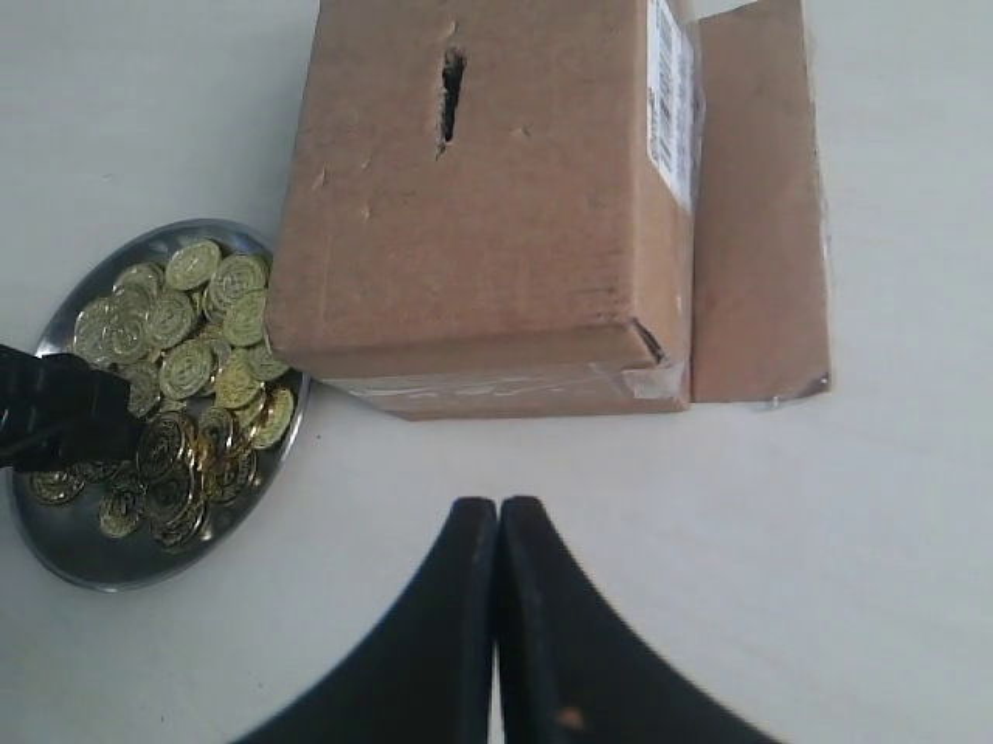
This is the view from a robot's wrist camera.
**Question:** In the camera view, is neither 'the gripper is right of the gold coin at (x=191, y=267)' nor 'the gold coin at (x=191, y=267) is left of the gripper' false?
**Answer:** Yes.

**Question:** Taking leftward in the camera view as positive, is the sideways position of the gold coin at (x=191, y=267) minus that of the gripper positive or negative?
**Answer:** Positive.

